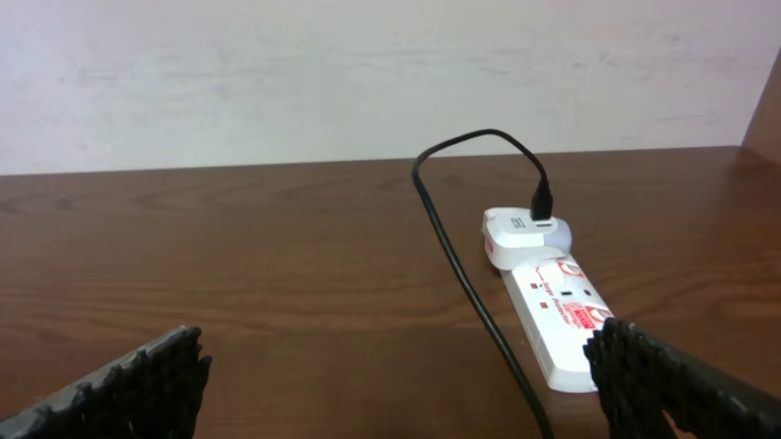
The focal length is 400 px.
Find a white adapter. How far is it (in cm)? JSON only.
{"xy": [563, 310], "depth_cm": 29.3}
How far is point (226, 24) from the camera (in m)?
0.520
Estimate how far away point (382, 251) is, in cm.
40.5
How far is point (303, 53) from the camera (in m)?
0.540
